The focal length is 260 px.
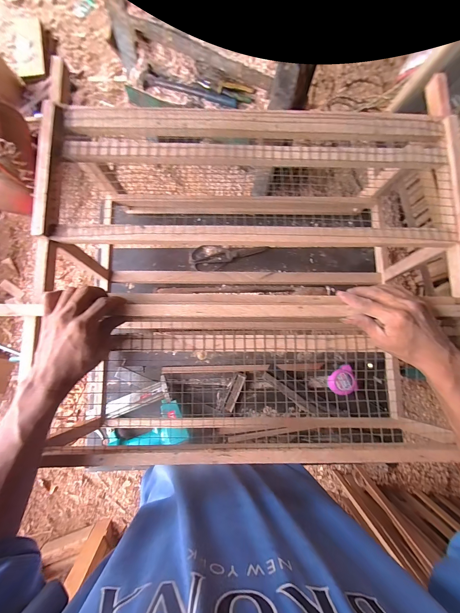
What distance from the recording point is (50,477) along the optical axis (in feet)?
4.07

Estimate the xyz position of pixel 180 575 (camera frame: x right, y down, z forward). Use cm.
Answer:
(-4.3, 23.4, 19.9)

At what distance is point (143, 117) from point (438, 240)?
0.51 m

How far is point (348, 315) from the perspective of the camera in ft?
1.20

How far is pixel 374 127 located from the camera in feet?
1.49

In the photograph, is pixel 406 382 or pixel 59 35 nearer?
pixel 406 382

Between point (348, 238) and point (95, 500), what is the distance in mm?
1615

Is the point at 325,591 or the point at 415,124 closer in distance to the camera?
the point at 325,591

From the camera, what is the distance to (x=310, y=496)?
13.98 inches

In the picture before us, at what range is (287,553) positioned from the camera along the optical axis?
22.7 centimetres

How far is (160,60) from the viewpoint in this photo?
101.3 cm

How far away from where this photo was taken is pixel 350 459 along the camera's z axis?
0.32 m

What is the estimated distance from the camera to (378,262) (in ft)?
2.06

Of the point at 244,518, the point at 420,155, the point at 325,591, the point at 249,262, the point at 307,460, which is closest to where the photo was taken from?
the point at 325,591

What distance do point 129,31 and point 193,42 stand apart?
0.23 meters

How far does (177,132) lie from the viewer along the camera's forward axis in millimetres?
447

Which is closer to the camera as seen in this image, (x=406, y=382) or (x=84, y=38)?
(x=406, y=382)

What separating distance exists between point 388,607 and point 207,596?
0.15m

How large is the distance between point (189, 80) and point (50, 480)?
6.184 feet

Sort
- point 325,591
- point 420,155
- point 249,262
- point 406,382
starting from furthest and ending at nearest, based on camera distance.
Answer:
point 249,262
point 406,382
point 420,155
point 325,591

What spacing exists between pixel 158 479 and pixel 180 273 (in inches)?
18.42

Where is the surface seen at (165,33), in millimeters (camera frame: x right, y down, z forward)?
(-205, -869, 922)

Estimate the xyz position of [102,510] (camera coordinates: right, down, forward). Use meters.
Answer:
(-0.648, 1.052, 1.211)
